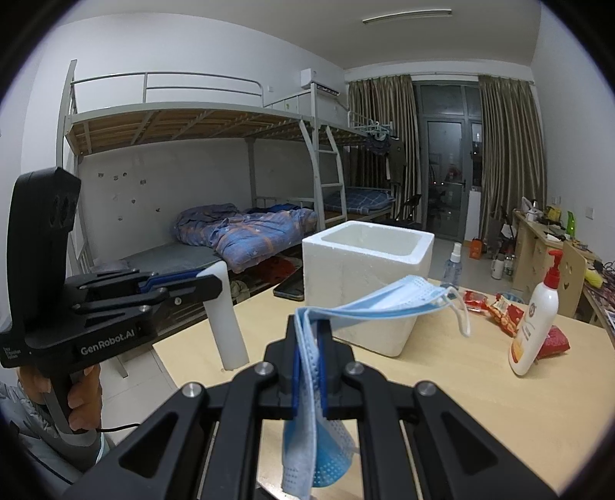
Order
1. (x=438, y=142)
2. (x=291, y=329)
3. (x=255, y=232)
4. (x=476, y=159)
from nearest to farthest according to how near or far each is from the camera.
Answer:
(x=291, y=329), (x=255, y=232), (x=476, y=159), (x=438, y=142)

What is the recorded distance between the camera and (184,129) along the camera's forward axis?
1484 millimetres

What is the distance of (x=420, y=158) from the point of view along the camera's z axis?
3.197 metres

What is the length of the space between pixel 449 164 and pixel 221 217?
10.982ft

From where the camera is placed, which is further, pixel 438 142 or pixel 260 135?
pixel 438 142

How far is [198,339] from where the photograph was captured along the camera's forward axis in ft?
1.238

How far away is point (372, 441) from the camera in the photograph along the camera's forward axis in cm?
4.4

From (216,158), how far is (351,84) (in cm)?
300.4

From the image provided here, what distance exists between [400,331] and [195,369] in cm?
31.1

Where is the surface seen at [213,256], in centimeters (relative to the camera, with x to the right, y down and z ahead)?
(-65.8, -3.8, 155.5)

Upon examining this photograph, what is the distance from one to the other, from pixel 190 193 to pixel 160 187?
13.20 inches

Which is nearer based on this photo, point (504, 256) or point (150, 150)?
point (150, 150)

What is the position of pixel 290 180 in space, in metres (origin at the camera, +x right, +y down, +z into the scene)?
(-0.242, -1.100, 3.050)

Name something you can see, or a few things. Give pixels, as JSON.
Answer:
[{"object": "pump bottle", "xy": [535, 321]}]

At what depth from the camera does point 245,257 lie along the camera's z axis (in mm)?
1393

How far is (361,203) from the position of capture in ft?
10.445

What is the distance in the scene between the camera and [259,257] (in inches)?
60.04

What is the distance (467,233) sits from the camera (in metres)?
3.037
